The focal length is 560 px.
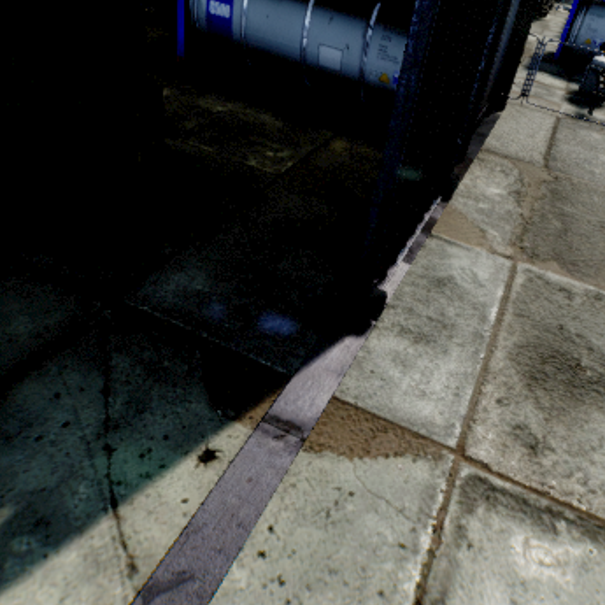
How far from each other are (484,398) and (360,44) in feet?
28.3

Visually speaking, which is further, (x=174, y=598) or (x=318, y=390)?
(x=318, y=390)

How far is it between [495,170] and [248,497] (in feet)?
29.3

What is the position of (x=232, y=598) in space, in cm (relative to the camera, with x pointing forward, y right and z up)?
(465, -51, -223)

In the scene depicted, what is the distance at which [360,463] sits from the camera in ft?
18.6

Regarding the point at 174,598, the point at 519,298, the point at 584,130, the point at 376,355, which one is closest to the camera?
the point at 174,598

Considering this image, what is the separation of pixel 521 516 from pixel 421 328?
2.58 m

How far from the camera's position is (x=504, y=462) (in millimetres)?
5835

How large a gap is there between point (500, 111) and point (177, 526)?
13493 millimetres

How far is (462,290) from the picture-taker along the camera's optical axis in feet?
26.3

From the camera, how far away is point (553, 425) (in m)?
6.27

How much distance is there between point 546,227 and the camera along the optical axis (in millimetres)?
9810

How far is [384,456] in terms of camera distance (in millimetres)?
5749

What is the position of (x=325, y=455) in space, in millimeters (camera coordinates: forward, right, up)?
(5700, 250, -1460)

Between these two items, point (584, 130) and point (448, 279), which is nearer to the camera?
point (448, 279)

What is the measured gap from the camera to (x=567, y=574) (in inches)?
197

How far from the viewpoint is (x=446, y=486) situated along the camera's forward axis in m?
5.56

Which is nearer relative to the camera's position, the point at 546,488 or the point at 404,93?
the point at 404,93

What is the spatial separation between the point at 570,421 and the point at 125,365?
16.3 feet

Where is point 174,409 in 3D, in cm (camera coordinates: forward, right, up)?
(593, -125, -104)

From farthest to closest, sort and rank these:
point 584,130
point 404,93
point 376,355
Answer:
1. point 584,130
2. point 376,355
3. point 404,93

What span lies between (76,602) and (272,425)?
210cm

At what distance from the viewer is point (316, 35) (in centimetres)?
1211
